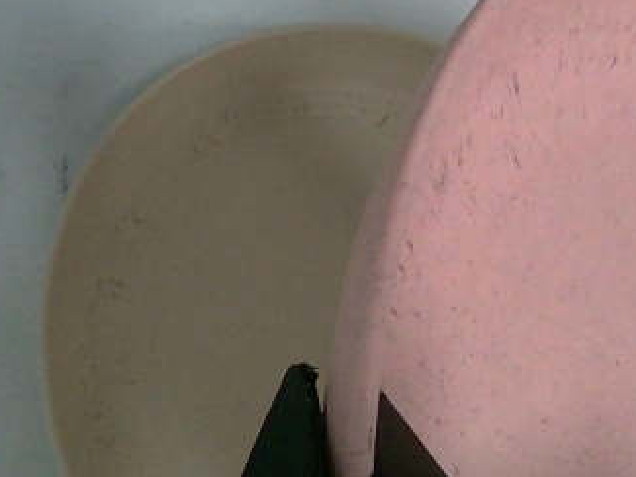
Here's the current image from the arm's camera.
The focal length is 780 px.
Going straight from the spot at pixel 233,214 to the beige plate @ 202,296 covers 31 mm.
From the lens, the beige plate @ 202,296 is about 243 mm away.
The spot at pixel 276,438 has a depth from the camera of 84 mm.
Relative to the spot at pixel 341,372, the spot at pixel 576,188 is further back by 68 mm.
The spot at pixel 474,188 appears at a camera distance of 137 mm.
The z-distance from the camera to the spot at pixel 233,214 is 257 mm.
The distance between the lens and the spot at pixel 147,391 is 224 mm.
